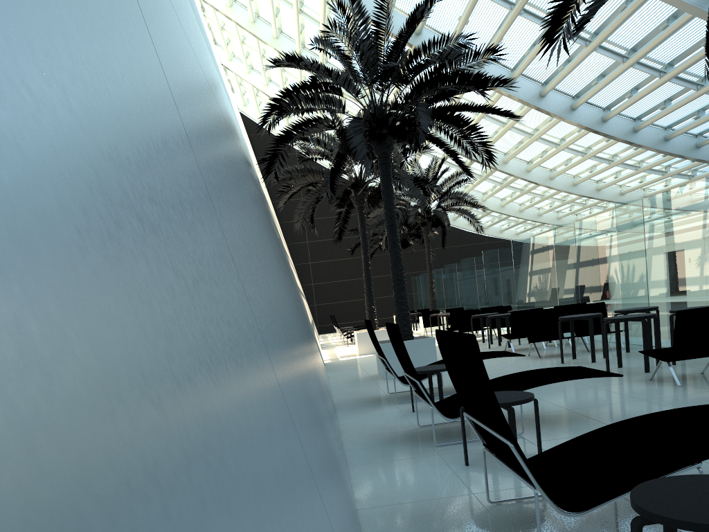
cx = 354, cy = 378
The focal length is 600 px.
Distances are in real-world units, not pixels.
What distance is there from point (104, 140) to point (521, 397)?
4178mm

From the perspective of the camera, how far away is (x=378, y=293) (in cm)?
3574

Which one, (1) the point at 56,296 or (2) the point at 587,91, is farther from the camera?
(2) the point at 587,91

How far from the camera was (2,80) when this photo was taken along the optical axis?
19.5 inches

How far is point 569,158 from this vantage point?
70.7 feet

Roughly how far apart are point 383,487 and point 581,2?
12.4 metres

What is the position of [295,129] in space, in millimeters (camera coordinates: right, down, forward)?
(-1027, -4321, 10472)

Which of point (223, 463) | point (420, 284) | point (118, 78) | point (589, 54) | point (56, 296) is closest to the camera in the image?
point (56, 296)

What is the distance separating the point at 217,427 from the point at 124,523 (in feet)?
1.32

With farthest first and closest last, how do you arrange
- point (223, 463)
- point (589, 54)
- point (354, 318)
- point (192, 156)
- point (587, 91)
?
1. point (354, 318)
2. point (587, 91)
3. point (589, 54)
4. point (192, 156)
5. point (223, 463)

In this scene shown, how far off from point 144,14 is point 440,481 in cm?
347

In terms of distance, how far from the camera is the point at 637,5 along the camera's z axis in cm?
1180

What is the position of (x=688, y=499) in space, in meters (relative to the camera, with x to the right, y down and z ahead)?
(1.21, 0.44, 2.18)

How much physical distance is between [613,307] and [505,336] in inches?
89.6

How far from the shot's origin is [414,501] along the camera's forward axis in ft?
13.4

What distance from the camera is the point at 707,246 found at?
9.18 metres

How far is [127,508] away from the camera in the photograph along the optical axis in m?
0.44

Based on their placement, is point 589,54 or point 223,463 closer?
point 223,463

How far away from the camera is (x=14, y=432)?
0.33 metres

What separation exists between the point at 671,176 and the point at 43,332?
23.8 metres

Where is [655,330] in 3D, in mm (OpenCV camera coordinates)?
(4261, -684, 8551)

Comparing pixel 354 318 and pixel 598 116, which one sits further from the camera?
pixel 354 318

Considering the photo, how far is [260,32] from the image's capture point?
21.8m
